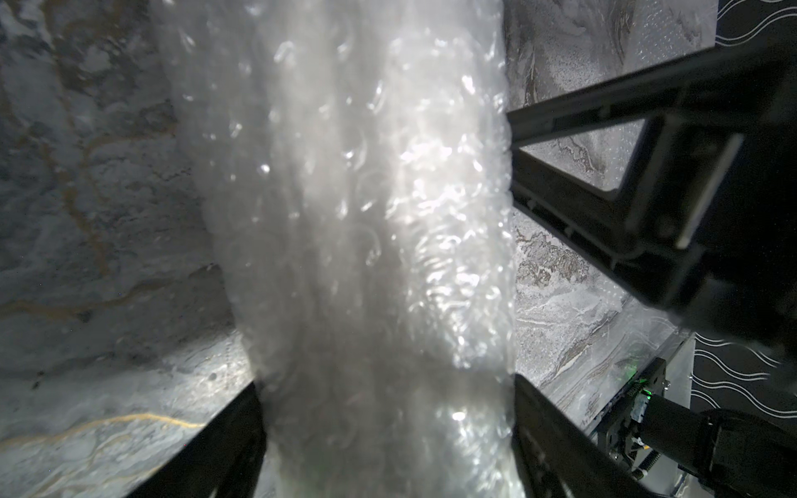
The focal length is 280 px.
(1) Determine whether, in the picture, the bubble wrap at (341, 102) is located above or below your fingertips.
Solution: Above.
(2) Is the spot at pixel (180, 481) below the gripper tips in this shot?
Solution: Yes.
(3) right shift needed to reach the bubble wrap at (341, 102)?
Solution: No.
